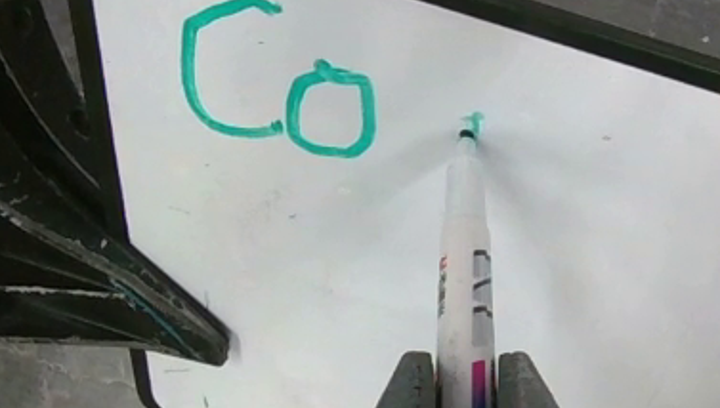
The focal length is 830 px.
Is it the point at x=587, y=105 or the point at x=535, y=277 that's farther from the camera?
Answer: The point at x=535, y=277
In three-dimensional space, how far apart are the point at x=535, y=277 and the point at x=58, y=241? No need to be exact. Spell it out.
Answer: Thirteen centimetres
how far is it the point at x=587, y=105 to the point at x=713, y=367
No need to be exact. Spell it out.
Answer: Nine centimetres
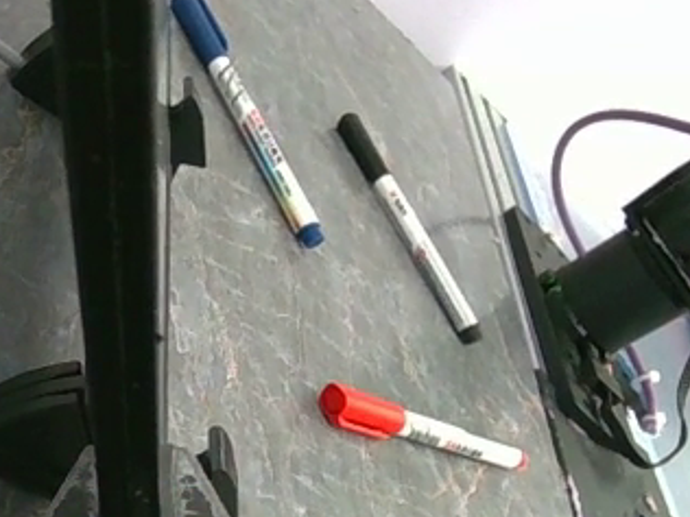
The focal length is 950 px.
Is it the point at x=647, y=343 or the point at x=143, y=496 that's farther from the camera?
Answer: The point at x=647, y=343
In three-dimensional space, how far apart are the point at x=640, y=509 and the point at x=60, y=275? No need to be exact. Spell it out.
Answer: Forty centimetres
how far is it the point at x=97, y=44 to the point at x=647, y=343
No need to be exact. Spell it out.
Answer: Seventy-six centimetres
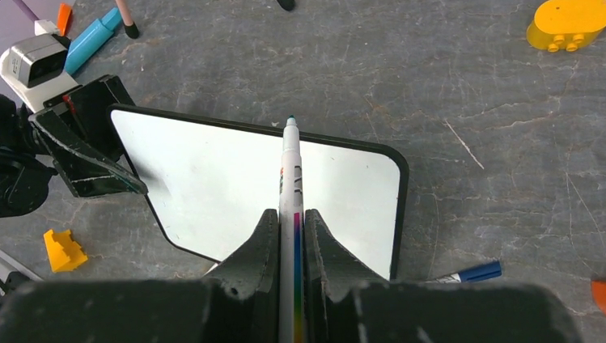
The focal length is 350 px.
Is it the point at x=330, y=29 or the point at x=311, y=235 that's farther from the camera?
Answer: The point at x=330, y=29
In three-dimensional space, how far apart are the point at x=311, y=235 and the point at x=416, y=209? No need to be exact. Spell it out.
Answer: Thirty-one centimetres
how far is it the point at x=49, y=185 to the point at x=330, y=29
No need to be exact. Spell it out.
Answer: Fifty-three centimetres
